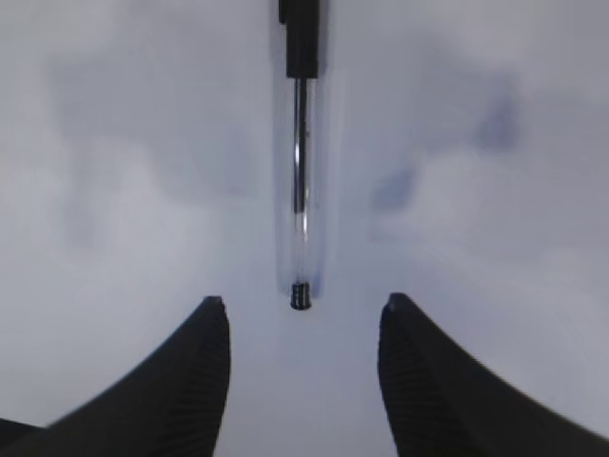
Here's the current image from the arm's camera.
[request] Alignment to the pen at (303, 33), two components please: lateral and vertical. Measure in cm. Just the number. Count right and up as positive.
[reply] (0, 6)
[request] How far ahead, along the approach direction, is the pen at (303, 33) from the gripper fingers? Measure in cm. Just the number.
[reply] 6
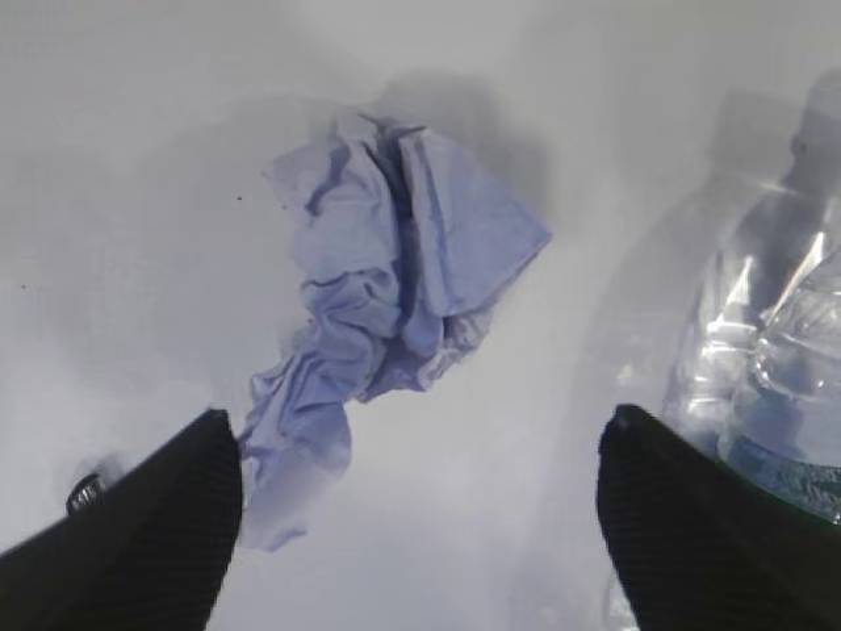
[request] Alignment to the pale-blue waste paper at (410, 243), two components please: lateral and vertical. Measure in cm. Just the number. Positive means right and up.
[reply] (0, 2)
[request] How far ahead, along the approach direction, is the pale-blue waste paper at (410, 243) from the gripper fingers? Measure in cm. Just the number.
[reply] 4
